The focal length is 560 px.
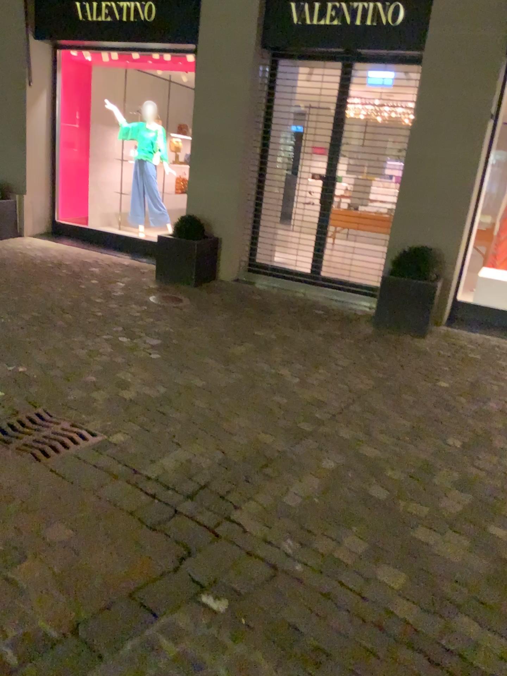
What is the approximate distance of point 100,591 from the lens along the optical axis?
180 centimetres

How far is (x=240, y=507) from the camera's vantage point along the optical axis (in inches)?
93.2

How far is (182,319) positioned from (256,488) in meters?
2.42

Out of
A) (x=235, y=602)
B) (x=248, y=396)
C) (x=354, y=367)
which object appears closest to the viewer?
(x=235, y=602)

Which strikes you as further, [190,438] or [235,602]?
[190,438]

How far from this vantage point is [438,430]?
3.27 m

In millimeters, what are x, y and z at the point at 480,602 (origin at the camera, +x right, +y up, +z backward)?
(802, -955, -1965)

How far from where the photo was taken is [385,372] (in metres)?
4.12

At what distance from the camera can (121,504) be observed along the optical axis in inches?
89.9

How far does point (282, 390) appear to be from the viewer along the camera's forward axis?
3600mm

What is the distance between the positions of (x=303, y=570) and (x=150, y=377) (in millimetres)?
1852

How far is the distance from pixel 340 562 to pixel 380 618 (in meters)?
0.28

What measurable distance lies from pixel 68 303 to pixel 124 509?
2.95 m

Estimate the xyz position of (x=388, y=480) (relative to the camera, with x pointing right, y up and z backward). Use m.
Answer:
(0.65, -0.72, -2.68)

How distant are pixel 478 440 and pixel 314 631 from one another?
182 centimetres

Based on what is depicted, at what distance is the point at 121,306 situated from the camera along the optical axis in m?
4.91

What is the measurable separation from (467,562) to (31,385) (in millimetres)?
2488

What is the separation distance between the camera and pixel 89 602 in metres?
1.75

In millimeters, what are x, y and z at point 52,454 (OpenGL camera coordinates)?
(-932, -577, -2607)

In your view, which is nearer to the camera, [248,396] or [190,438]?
[190,438]

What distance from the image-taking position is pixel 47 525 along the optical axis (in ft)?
6.89

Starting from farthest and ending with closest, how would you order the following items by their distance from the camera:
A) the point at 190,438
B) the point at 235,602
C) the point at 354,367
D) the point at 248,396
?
the point at 354,367 > the point at 248,396 > the point at 190,438 > the point at 235,602
